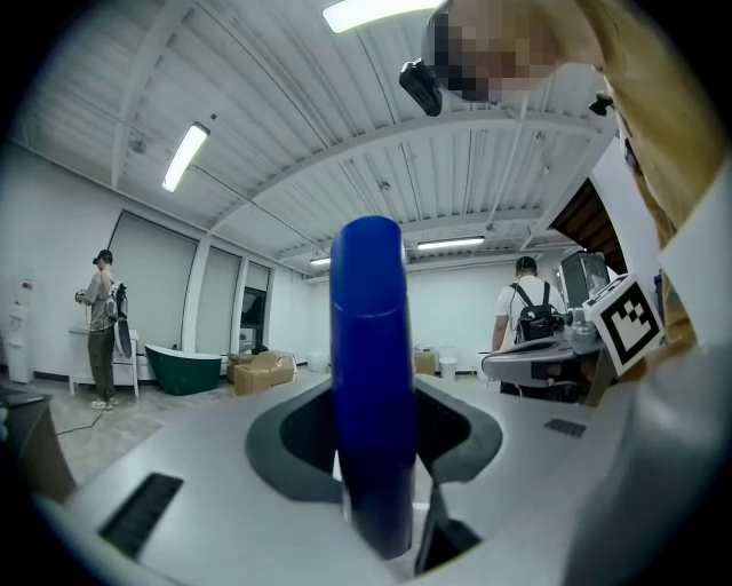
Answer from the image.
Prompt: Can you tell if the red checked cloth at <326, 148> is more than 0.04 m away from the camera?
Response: I can't spot any red checked cloth.

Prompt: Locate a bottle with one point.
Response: <372, 389>

